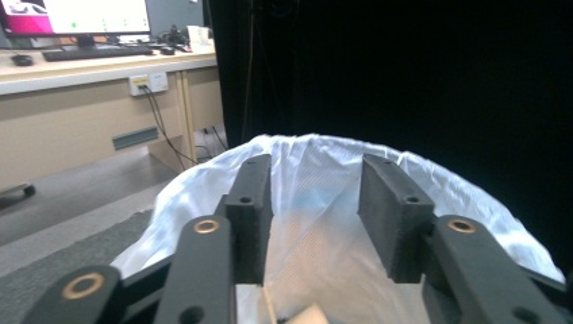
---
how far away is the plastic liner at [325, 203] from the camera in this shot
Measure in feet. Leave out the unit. 1.0
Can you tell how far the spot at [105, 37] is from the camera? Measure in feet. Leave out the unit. 4.9
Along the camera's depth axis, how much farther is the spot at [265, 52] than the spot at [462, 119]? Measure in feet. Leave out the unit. 1.3
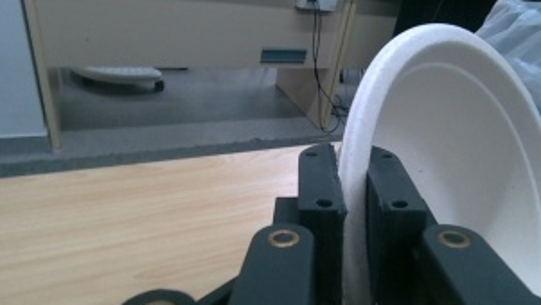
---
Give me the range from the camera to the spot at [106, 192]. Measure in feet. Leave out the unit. 1.5
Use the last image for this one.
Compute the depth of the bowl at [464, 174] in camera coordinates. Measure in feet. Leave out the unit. 0.6
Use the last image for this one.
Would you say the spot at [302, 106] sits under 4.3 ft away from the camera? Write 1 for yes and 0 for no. 0
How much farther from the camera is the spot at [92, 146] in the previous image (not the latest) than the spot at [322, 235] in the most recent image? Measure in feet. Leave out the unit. 4.0
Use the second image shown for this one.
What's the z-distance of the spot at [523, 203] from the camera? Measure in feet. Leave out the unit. 0.6
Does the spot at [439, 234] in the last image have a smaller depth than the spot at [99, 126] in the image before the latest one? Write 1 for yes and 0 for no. 1
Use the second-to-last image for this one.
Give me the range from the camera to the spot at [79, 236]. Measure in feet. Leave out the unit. 4.3
